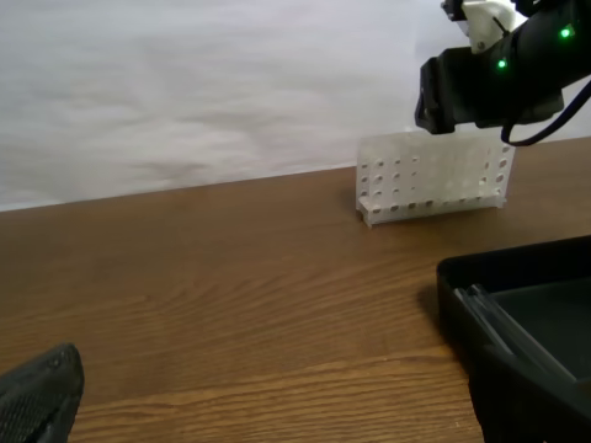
- Please say distance from gripper finger tip until the rack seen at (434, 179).
A. 79.7 cm B. 42.3 cm C. 22.4 cm
- B
